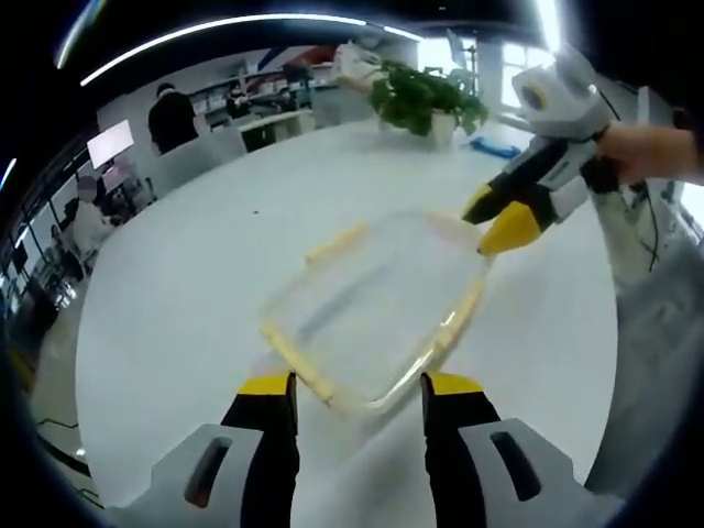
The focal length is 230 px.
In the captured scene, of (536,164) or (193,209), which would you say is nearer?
(536,164)

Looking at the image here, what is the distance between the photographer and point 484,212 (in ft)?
0.63

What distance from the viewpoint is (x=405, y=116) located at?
22.31 inches

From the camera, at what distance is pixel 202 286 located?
28.8 centimetres

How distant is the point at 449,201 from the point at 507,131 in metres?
1.17

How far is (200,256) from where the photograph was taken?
340mm

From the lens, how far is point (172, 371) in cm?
19.0

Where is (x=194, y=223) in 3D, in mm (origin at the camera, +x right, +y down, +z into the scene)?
(-380, -99, 437)

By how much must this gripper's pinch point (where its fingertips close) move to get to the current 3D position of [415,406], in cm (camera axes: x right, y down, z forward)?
(4.9, 6.3, 3.8)

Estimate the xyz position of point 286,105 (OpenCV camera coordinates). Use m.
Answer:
(-1.285, -2.879, 3.300)

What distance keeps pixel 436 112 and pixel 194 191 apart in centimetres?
79.3

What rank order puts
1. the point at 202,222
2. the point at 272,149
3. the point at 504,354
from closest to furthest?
the point at 504,354
the point at 202,222
the point at 272,149

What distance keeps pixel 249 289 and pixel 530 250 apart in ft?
1.32

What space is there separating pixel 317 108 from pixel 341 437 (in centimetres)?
316.2

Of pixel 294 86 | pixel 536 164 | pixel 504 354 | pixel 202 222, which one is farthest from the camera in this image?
pixel 294 86

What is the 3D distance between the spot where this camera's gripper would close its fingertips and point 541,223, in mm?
161

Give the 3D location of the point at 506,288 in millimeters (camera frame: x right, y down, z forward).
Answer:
(177, 26, 239)

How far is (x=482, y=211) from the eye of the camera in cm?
19.2

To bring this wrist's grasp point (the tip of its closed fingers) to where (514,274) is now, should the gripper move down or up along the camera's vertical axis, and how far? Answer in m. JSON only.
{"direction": "up", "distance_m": 0.040}

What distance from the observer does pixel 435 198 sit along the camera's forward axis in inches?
16.01

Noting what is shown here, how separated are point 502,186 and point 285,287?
0.26 m

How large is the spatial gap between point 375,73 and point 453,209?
600 millimetres

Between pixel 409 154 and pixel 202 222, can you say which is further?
pixel 409 154

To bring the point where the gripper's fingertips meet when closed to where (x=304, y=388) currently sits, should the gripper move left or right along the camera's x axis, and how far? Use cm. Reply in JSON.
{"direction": "left", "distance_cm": 4.5}

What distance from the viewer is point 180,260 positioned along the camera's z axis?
0.34 m

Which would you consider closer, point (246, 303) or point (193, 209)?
point (246, 303)

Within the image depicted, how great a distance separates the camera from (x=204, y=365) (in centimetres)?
20.0
